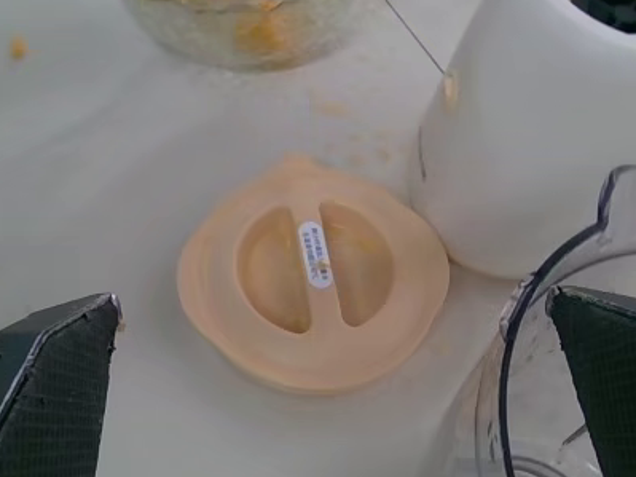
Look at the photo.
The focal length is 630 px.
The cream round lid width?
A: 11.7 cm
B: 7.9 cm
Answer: A
